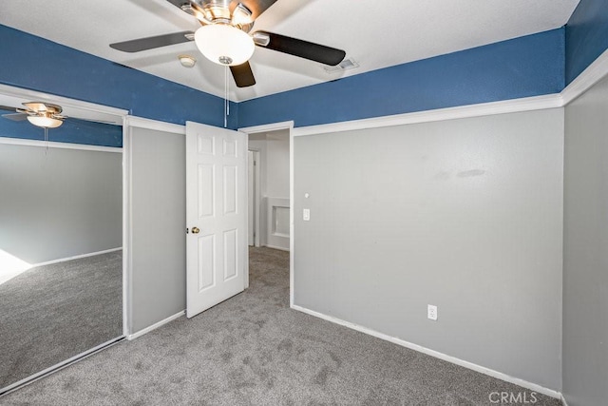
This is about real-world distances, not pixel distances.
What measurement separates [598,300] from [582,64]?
4.02 feet

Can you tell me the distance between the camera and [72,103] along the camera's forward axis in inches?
82.7

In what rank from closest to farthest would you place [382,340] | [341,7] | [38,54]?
[341,7], [38,54], [382,340]

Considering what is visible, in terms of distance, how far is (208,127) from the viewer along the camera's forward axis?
9.63 ft

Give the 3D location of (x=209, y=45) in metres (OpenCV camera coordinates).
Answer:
(-0.39, -0.65, 1.14)

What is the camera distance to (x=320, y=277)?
9.44ft

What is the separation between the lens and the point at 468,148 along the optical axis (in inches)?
80.8

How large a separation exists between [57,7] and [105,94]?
2.43 ft

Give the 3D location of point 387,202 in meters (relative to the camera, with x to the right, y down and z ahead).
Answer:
(0.73, -0.01, 2.43)

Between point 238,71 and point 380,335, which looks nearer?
point 238,71

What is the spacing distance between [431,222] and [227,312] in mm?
2222

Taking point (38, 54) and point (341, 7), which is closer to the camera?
point (341, 7)

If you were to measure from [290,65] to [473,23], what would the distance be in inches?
53.0

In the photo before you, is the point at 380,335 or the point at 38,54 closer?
the point at 38,54

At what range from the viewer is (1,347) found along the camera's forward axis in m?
2.08

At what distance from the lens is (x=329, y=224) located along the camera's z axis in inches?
109

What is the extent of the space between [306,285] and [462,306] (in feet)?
4.82

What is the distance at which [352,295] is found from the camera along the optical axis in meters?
2.67

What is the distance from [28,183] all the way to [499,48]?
3.63 m

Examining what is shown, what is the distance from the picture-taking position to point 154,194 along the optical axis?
262 cm

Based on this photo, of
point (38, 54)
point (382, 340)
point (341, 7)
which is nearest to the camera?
point (341, 7)

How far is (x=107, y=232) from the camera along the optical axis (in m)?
2.52

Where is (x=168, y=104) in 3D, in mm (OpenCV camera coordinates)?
(-1342, -979, 2740)
